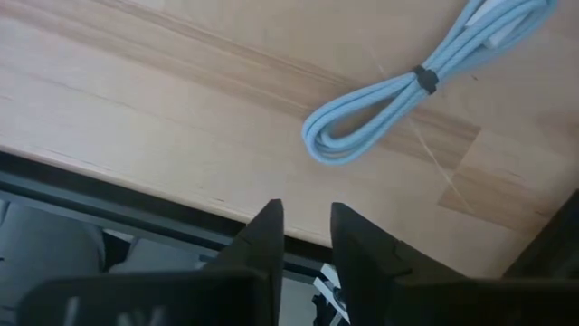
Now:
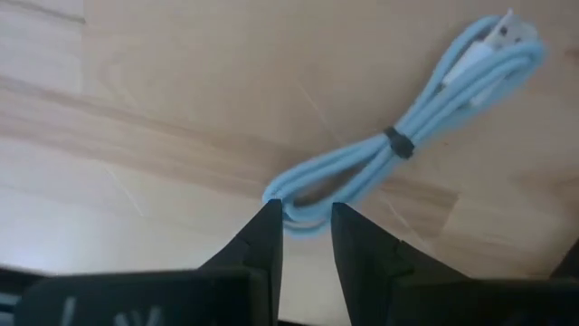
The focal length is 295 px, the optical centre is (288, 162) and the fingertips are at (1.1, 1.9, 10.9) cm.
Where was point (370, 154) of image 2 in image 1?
[400, 88]
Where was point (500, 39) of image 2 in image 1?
out of view
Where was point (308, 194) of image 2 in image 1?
[344, 122]
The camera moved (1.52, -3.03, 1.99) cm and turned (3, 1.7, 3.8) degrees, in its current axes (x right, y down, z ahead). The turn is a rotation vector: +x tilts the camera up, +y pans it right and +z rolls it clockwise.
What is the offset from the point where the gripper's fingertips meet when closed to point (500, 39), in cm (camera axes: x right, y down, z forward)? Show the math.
In image 1: out of view, so can't triangulate
Estimated depth ≈ 9.9 cm
Right of the camera = (x − centre x) × depth / focal length = (500 − 288) × 9.9 / 295 = 7.1 cm
Down from the camera = (y − centre y) × depth / focal length = (39 − 162) × 9.9 / 295 = -4.1 cm
Offset = (right, down, depth) − fingertips = (7.1, -4.1, 9.9) − (1.1, 1.9, 10.9) = (6.0, -6.0, -1.0) cm
Between the fingers? no
